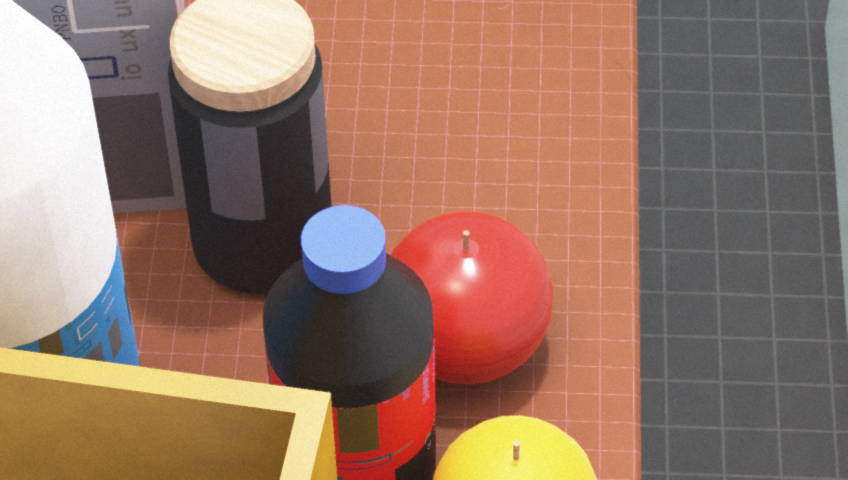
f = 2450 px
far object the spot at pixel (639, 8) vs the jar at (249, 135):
The spot at pixel (639, 8).
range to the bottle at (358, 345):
88.7 centimetres.
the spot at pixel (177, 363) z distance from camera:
102.8 centimetres.
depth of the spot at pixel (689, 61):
197.4 centimetres.
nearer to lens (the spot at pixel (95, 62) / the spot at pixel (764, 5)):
The spot at pixel (95, 62).
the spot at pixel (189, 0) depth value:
115.6 centimetres.
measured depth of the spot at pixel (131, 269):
105.9 centimetres.
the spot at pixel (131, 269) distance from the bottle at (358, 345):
20.2 centimetres.
